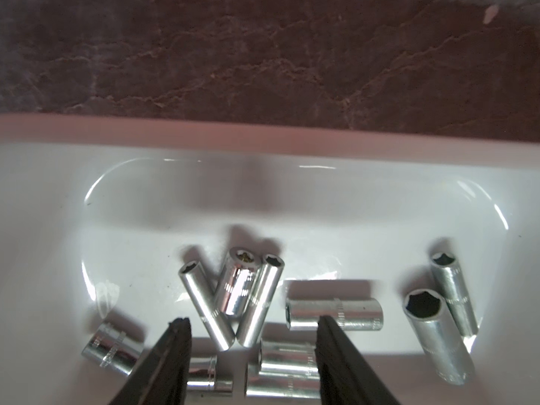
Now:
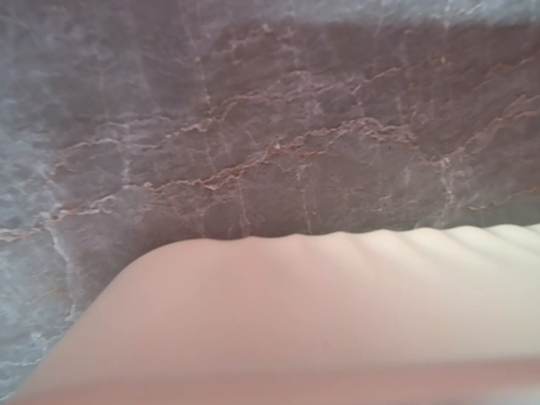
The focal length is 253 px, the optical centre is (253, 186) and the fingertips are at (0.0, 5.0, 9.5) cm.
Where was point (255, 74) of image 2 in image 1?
[195, 15]
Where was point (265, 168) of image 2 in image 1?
[202, 93]
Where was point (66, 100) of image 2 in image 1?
[52, 23]
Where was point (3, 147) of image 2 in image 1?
[1, 55]
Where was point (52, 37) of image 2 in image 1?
out of view
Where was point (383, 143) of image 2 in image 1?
[295, 80]
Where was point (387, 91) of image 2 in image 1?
[297, 38]
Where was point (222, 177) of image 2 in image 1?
[168, 97]
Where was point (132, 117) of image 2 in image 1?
[101, 41]
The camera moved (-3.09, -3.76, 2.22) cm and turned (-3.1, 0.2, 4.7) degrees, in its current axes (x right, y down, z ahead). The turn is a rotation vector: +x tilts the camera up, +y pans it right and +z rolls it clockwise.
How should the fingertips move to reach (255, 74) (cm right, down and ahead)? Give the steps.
In image 1: (195, 15)
Lens distortion: small
Without the rotation = (195, 15) rotated by (3.1, -0.2, -4.7) degrees = (177, 0)
Disparity in x = 177 − 255 = -78 px
Pixels from centre = 177 − 253 = -76 px
Depth = (focal length × move right − pixels from centre × move ahead) / disparity = (253 × (-3.09) − (-76) × 2.22) / (-78) = (-781.77 − (-168.72)) / (-78) = -613.05 / (-78) = 7.9 cm
Right of the camera ≈ 0.1 cm
Down from the camera ≈ -3.3 cm
From the fingertips = (right, down, depth) − fingertips = (0.1, -3.3, 7.9) − (0.0, 5.0, 9.5) = (0.1, -8.3, -1.6) cm
Between the fingers? no
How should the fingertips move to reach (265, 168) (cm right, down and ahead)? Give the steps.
In image 1: (202, 93)
Lens distortion: small
Without the rotation = (202, 93) rotated by (3.1, -0.2, -4.7) degrees = (192, 82)
Disparity in y = 82 − 168 = -86 px
Pixels from centre = 82 − 186 = -104 px
Depth = (focal length × move down − pixels from centre × move ahead) / disparity = (253 × (-3.76) − (-104) × 2.22) / (-86) = (-951.28 − (-230.88)) / (-86) = -720.4 / (-86) = 8.4 cm
Right of the camera = (x − centre x) × depth / focal length = (265 − 253) × 8.4 / 253 = 0.4 cm
Down from the camera = (y − centre y) × depth / focal length = (168 − 186) × 8.4 / 253 = -0.6 cm
From the fingertips = (right, down, depth) − fingertips = (0.4, -0.6, 8.4) − (0.0, 5.0, 9.5) = (0.4, -5.6, -1.1) cm
Between the fingers? no
